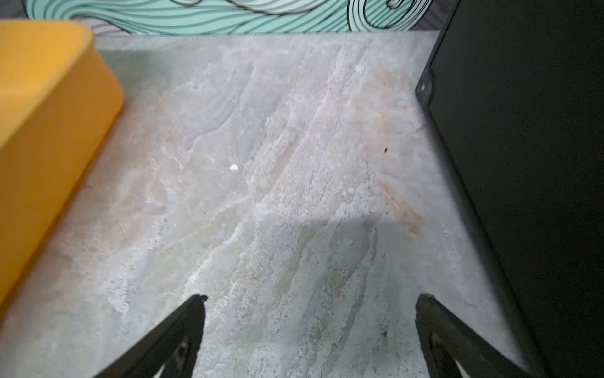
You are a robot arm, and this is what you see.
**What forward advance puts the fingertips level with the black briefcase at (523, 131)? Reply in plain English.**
The gripper's remaining advance to be level with the black briefcase at (523, 131) is 0.076 m.

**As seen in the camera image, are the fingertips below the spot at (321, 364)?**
No.

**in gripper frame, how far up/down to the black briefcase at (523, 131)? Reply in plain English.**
The TCP, moving up or down in the tool frame to center on the black briefcase at (523, 131), needs to go 0.057 m up.

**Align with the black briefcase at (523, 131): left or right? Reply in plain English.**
Relative to my fingers, the black briefcase at (523, 131) is on my right.

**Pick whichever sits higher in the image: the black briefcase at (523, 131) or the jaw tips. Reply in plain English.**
In the image, the black briefcase at (523, 131) appears higher than the jaw tips.

